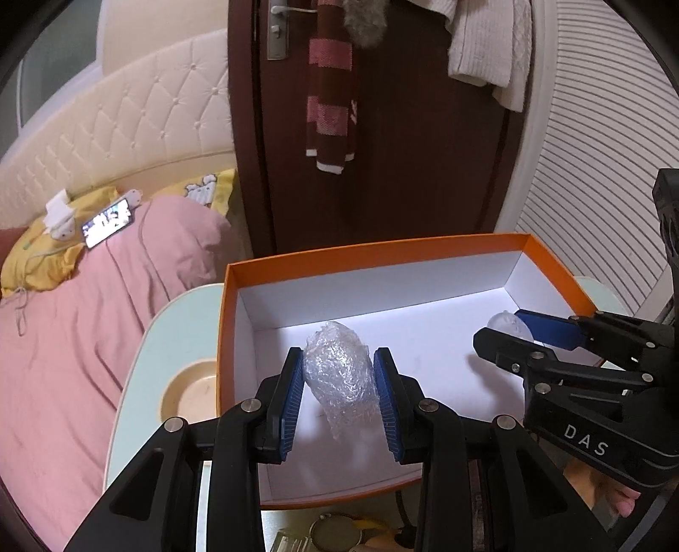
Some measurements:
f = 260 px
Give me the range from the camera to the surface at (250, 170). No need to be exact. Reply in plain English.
I'd estimate 0.59 metres.
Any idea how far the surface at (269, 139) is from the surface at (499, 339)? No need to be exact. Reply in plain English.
About 0.64 metres.
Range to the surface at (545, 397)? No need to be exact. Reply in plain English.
0.06 metres, roughly.
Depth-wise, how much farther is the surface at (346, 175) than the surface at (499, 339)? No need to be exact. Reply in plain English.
About 0.52 metres.
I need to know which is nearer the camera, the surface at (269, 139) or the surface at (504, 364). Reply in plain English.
The surface at (504, 364) is nearer.
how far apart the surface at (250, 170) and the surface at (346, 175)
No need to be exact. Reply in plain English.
0.25 metres or so.
